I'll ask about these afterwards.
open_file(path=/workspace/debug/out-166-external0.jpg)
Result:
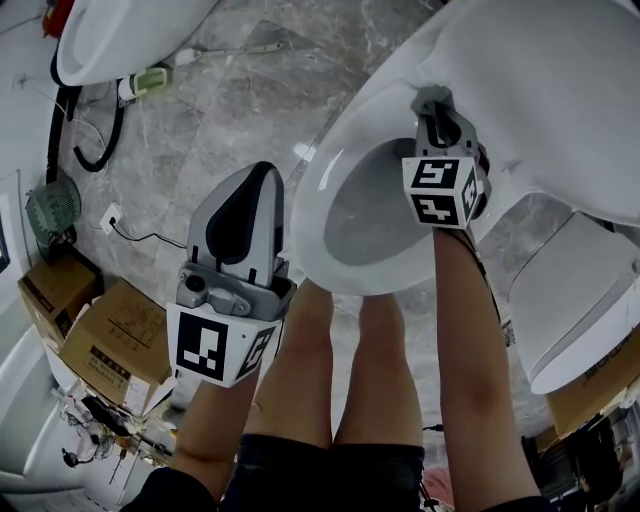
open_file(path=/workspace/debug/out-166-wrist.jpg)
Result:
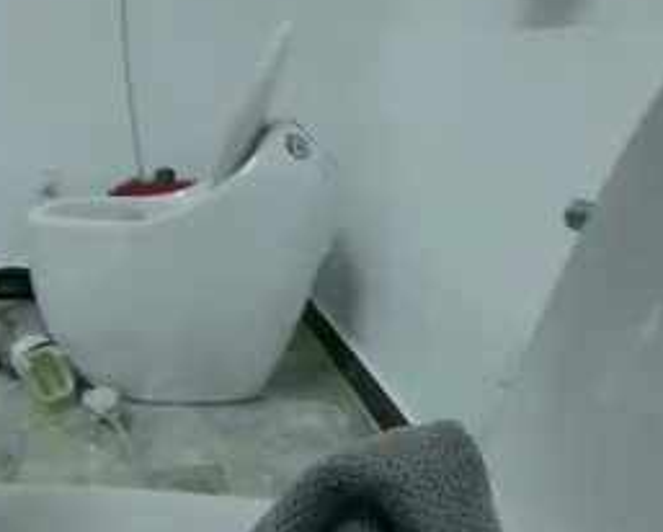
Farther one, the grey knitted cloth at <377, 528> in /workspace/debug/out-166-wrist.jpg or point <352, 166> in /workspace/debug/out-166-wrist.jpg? Point <352, 166> in /workspace/debug/out-166-wrist.jpg.
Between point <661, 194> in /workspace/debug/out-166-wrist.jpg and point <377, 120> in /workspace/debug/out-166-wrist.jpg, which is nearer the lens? Point <661, 194> in /workspace/debug/out-166-wrist.jpg.
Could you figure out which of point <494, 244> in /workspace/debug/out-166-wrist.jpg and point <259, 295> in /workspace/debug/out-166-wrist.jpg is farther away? Point <259, 295> in /workspace/debug/out-166-wrist.jpg.
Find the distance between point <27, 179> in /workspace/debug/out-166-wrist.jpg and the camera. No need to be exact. 53 in.
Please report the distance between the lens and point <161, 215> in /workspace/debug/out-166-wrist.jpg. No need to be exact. 29 in.
